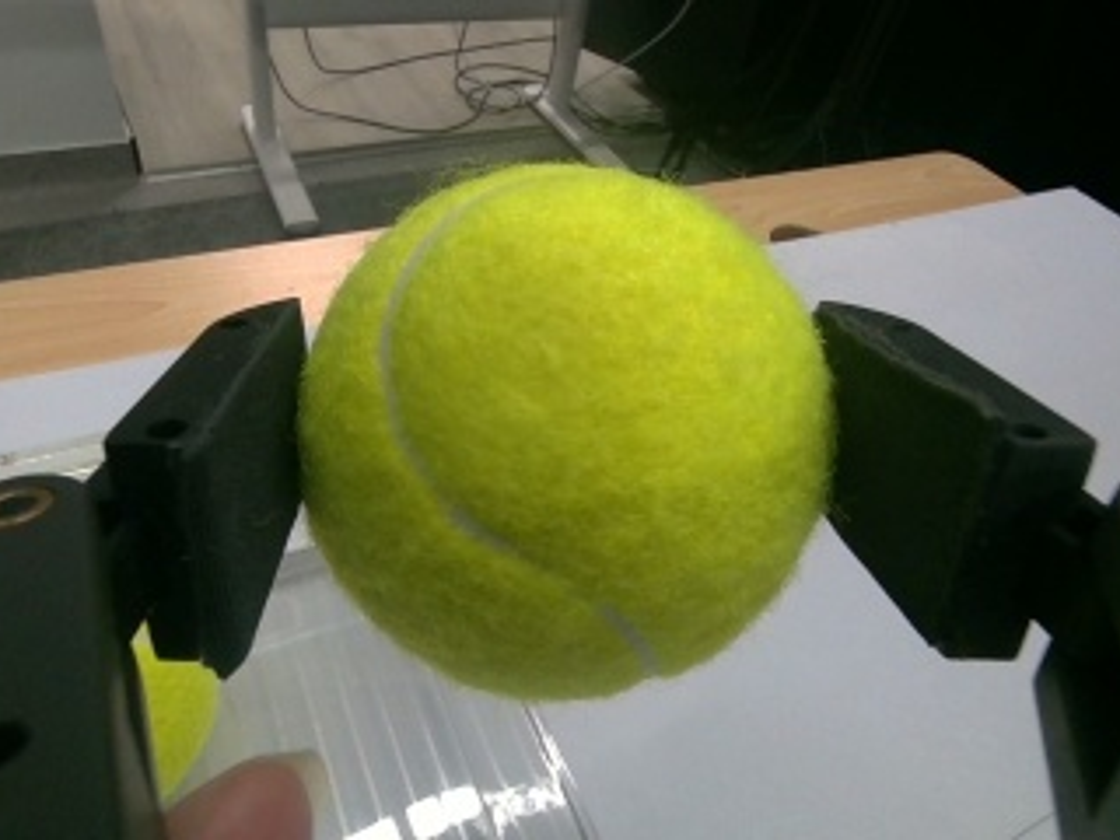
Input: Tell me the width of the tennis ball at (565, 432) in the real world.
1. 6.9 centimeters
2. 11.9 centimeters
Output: 1
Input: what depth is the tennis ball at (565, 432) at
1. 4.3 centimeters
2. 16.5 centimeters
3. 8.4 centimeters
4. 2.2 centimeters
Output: 3
